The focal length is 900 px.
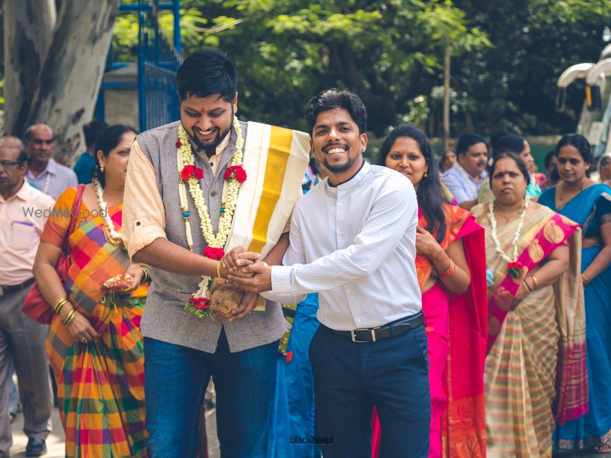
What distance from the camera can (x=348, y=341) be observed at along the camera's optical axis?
11.5 ft

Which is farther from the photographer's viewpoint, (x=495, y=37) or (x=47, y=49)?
(x=495, y=37)

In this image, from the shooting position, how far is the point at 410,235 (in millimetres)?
3597

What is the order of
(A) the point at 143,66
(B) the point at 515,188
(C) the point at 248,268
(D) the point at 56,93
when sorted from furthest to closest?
(D) the point at 56,93 > (A) the point at 143,66 > (B) the point at 515,188 > (C) the point at 248,268

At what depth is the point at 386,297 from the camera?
11.4 feet

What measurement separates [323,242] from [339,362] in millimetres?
479

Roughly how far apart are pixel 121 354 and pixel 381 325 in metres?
1.80

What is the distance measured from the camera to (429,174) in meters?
4.68

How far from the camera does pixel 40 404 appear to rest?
5961mm

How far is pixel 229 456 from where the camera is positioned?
3.62m

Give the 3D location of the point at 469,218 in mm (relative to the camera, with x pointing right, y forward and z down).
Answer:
(849, 4651, -54)

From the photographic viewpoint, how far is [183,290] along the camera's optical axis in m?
3.48

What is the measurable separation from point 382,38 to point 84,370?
46.4ft

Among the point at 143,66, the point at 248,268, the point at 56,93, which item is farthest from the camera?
the point at 56,93

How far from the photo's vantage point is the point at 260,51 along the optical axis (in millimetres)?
18694

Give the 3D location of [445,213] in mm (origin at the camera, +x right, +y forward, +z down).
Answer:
(730, 4667, -82)

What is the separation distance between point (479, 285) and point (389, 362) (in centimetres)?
140

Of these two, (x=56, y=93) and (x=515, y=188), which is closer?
(x=515, y=188)

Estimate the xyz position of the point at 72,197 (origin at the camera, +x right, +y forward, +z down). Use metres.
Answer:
(-1.26, 4.84, -0.17)

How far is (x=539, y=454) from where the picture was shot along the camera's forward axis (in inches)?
210

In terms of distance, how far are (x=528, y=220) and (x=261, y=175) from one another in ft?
7.65

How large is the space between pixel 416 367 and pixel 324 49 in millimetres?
19206
